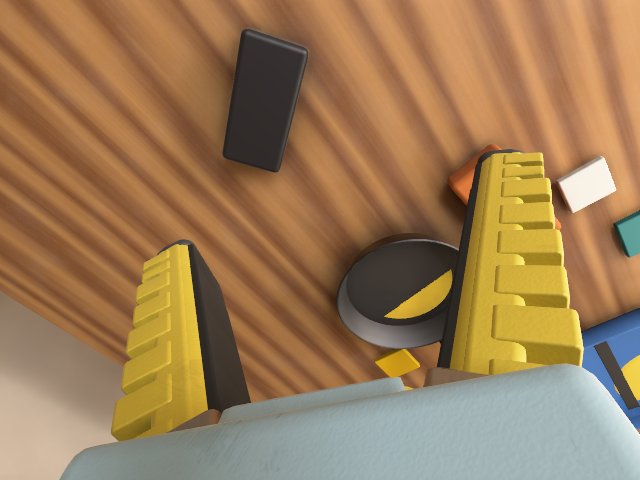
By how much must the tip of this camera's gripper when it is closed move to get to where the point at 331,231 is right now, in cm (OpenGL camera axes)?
(0.9, 0.6, -29.7)

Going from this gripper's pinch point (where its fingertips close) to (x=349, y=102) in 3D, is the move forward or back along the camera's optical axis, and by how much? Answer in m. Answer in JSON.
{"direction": "forward", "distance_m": 0.216}

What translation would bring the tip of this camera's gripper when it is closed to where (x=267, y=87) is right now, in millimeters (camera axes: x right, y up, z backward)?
(-53, 133, -183)

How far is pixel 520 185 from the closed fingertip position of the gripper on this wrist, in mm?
66

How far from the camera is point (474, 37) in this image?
32.4 centimetres

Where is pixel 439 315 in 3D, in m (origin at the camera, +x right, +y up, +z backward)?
(0.166, -0.105, -0.500)

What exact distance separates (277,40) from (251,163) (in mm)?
113

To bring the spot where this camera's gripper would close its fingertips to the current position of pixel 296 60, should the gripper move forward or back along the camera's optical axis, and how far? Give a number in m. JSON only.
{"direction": "forward", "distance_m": 0.171}

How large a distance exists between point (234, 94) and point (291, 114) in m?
0.054

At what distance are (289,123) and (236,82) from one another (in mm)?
58

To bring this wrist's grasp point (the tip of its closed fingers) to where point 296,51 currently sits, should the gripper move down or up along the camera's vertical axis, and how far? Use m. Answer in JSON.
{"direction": "up", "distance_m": 0.157}

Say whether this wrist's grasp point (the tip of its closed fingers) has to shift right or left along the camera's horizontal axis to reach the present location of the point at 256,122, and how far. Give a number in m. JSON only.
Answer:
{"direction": "left", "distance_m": 0.065}

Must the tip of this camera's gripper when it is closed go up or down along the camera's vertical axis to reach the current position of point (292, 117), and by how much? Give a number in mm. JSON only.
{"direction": "up", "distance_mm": 112}

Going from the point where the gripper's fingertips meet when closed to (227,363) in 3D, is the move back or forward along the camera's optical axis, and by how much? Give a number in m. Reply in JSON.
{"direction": "back", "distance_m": 0.043}

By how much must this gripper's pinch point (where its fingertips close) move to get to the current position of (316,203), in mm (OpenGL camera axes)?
(-9, 38, -277)

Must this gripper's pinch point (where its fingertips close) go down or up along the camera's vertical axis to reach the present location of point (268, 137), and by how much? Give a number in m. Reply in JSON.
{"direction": "up", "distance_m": 0.095}

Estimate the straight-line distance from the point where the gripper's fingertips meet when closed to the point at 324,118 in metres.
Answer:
0.254

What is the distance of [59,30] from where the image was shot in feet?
1.071

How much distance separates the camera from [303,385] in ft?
1.968

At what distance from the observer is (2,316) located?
0.877 metres
